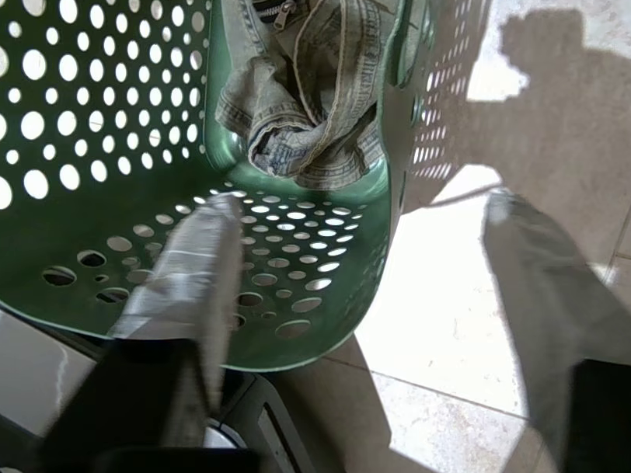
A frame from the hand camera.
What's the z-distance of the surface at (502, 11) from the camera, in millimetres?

459 millimetres

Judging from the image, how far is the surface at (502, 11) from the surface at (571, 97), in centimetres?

10.4 centimetres

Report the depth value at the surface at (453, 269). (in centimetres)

52.5 centimetres

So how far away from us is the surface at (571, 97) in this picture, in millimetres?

460 millimetres

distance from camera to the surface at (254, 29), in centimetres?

49.3 centimetres

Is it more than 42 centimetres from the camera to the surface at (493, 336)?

Yes

